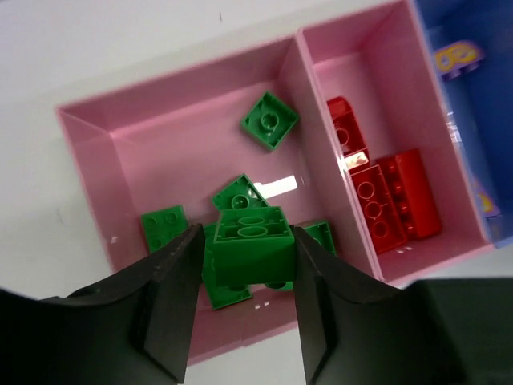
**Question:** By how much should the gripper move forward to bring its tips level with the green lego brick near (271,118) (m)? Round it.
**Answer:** 0.12

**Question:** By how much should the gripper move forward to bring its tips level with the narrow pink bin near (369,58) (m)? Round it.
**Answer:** 0.17

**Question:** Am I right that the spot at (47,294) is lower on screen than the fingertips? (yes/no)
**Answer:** yes

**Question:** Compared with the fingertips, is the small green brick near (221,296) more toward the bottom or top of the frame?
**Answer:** bottom

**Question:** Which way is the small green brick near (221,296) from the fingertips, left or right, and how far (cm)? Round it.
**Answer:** left 2

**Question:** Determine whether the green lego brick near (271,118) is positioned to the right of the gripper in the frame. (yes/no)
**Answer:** yes

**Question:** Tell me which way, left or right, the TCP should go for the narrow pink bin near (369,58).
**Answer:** right

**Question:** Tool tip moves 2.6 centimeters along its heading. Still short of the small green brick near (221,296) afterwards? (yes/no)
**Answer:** no

